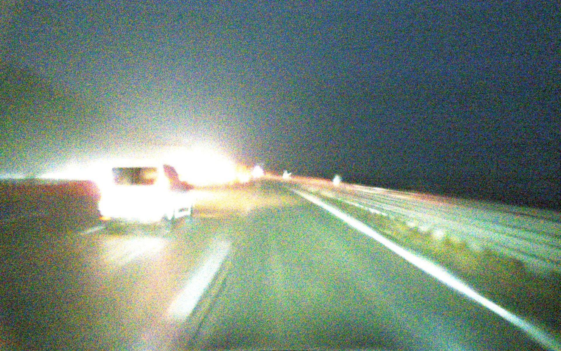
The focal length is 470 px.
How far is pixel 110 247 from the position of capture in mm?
10424

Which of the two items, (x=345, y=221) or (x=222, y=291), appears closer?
(x=222, y=291)

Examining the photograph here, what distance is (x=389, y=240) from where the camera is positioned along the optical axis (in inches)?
434

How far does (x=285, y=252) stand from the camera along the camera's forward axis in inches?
365

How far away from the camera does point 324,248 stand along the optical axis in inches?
383

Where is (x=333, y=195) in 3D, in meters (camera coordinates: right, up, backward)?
(2.92, -1.30, -28.41)

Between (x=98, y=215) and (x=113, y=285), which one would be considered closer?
(x=113, y=285)

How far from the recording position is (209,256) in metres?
8.58

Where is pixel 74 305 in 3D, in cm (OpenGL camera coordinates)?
(-245, -147, -548)

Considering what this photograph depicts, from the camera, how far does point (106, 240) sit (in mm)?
10607

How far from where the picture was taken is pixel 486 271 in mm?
7308

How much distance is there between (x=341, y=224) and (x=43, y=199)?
2179cm

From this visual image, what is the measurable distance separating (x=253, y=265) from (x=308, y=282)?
1487mm

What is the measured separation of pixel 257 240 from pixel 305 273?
3872mm

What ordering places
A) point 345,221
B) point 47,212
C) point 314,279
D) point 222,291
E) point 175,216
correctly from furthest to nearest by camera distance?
1. point 47,212
2. point 345,221
3. point 175,216
4. point 314,279
5. point 222,291

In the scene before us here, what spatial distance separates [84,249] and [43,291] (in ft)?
14.4

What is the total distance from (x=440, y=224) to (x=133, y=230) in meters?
6.80

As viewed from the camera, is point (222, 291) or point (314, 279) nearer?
point (222, 291)

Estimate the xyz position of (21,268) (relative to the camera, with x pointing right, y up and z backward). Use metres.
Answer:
(-4.31, -1.48, -7.70)

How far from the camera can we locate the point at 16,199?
2521 centimetres

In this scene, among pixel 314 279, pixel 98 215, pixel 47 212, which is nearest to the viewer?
pixel 314 279

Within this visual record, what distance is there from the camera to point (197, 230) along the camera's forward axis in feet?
41.6

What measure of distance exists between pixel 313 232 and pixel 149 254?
502cm
